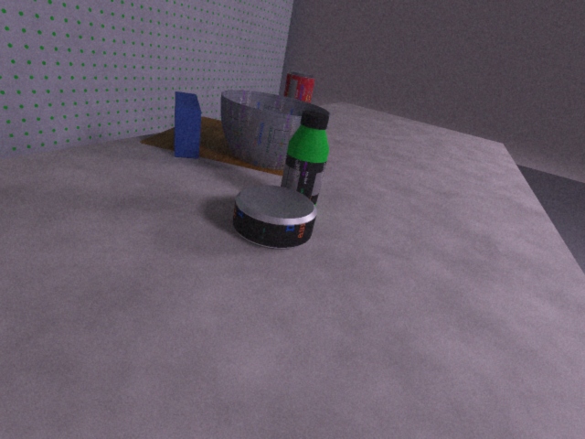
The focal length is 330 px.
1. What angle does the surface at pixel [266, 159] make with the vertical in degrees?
28°.
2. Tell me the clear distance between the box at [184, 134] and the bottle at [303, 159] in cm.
16.4 cm.
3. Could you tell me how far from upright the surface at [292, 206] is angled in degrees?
90°.
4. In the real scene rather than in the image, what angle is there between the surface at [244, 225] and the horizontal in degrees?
90°.
